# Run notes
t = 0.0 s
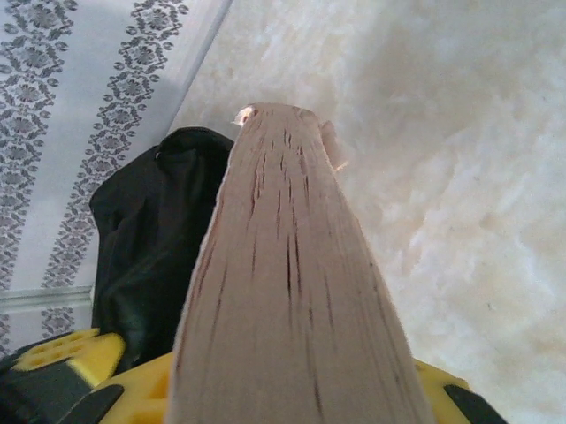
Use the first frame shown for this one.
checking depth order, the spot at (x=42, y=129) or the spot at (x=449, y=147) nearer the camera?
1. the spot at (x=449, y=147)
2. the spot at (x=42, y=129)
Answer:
1.
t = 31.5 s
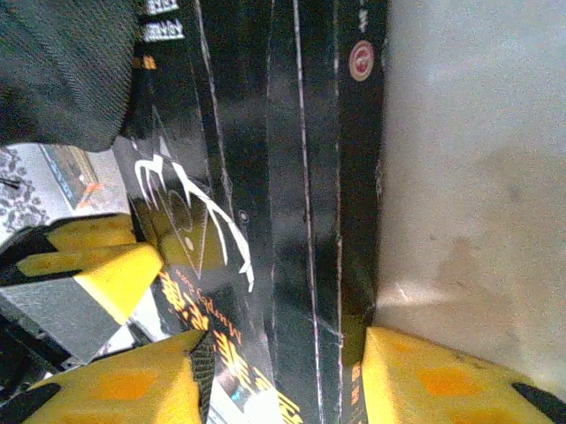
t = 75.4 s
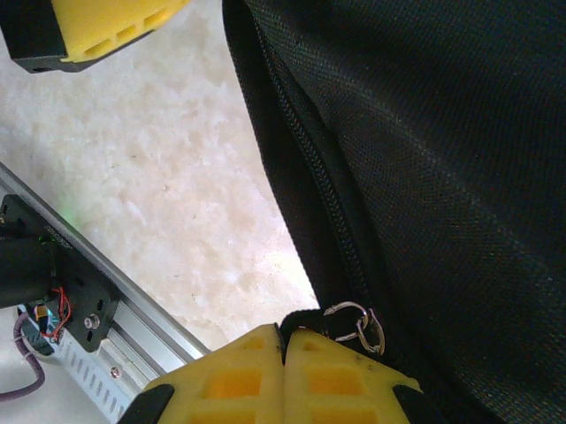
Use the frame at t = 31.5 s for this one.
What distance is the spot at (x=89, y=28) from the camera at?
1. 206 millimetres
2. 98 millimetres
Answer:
2.
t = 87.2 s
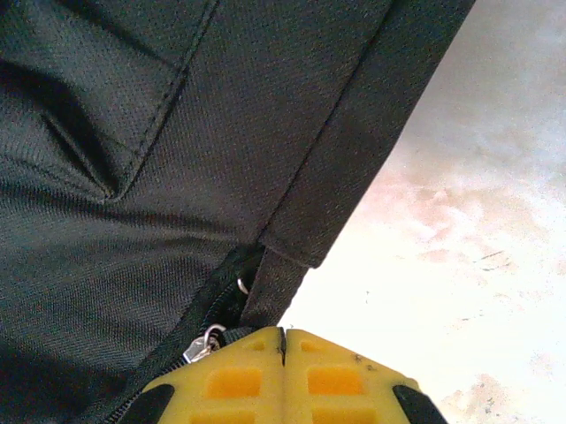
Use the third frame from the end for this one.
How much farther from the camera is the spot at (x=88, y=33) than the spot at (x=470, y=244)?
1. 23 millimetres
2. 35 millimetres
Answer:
2.
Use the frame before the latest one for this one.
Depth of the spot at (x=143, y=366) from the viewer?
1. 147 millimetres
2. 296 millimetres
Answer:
2.
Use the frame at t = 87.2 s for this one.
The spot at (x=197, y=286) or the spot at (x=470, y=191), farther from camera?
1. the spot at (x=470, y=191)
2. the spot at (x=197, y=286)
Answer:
1.
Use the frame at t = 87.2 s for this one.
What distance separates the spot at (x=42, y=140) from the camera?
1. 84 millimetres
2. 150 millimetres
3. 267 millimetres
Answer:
1.
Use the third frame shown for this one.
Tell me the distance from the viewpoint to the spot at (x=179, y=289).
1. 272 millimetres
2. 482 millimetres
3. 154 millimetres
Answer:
1.
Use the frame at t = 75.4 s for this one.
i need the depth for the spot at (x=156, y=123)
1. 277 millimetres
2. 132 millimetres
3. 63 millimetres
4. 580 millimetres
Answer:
1.
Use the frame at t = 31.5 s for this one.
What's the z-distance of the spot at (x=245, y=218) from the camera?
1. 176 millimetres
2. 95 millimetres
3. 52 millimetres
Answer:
2.
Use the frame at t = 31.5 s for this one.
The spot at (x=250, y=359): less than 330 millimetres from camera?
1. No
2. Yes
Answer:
2.
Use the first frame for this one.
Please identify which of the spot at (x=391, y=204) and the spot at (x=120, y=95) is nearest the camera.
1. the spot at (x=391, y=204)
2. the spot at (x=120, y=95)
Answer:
1.
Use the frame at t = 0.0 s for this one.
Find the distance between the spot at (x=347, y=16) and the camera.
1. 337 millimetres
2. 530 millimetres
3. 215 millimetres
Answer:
1.
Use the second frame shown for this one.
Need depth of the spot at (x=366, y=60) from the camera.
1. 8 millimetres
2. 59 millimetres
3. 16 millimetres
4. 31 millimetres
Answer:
2.
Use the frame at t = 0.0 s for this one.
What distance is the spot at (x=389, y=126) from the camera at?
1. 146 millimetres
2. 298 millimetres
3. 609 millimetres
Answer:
2.
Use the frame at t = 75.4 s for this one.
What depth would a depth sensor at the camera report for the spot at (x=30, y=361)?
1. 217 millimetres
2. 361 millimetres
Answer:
2.
